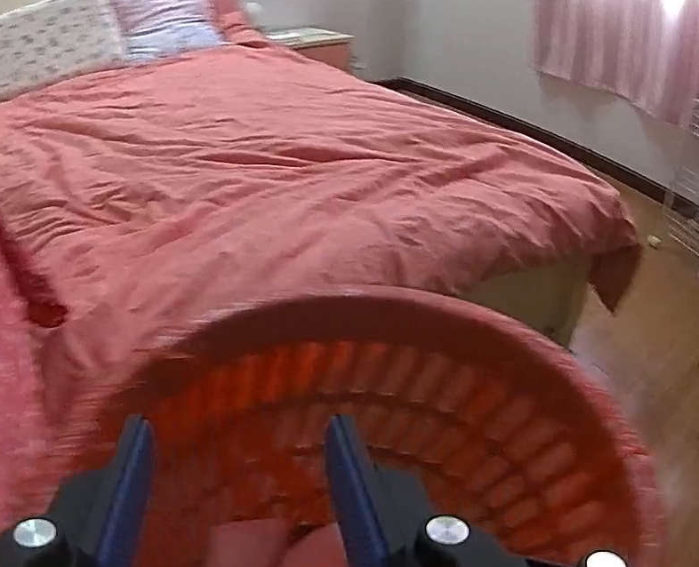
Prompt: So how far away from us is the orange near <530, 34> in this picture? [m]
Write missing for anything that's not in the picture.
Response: missing

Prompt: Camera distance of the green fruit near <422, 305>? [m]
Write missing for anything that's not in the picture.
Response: missing

